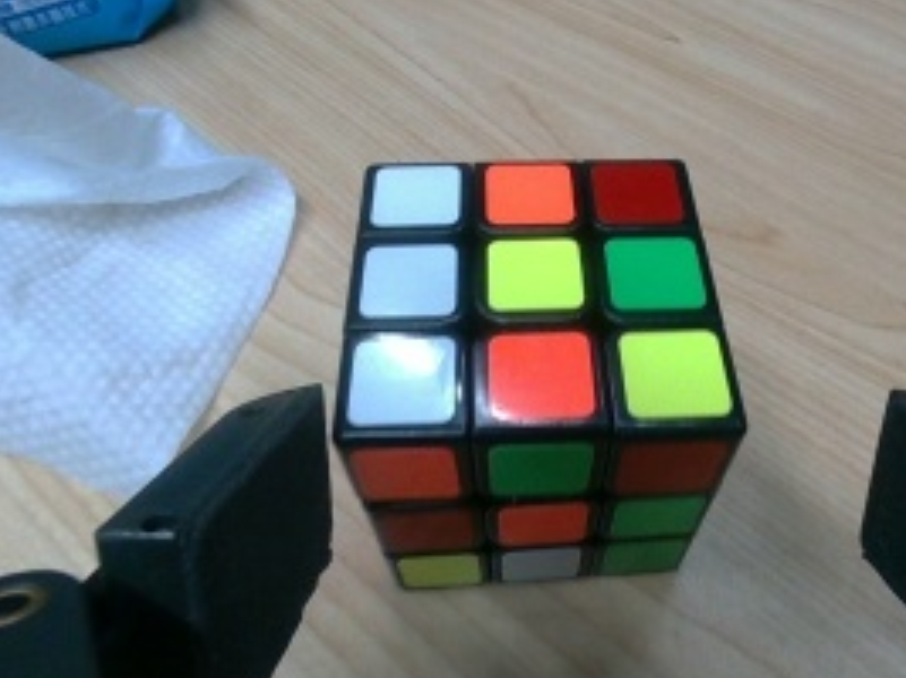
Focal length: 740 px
### Suppose someone rolled the scrambled multicoloured puzzle cube located at (537, 432) directly at the wipe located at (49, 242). Would it head toward the right or left of the photo? Return JSON.
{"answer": "left"}

### First claim: the wipe is closer to the camera than the scrambled multicoloured puzzle cube located at (537, 432). Second claim: the scrambled multicoloured puzzle cube located at (537, 432) is closer to the camera than the wipe. Which should be rejected, the second claim or the first claim? Return JSON.
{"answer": "the first claim"}

### With image rows numbered from the top starting at zero, is the row number of the scrambled multicoloured puzzle cube located at (537, 432) larger than that of the wipe? Return JSON.
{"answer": "yes"}

### Suppose the image were accidentally flipped horizontally. Would the wipe then show up to the right or left of the scrambled multicoloured puzzle cube located at (537, 432)? Return JSON.
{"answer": "right"}

### If you set aside whichever of the wipe and the scrambled multicoloured puzzle cube located at (537, 432) is farther from the camera, is the scrambled multicoloured puzzle cube located at (537, 432) what remains? Return JSON.
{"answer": "yes"}

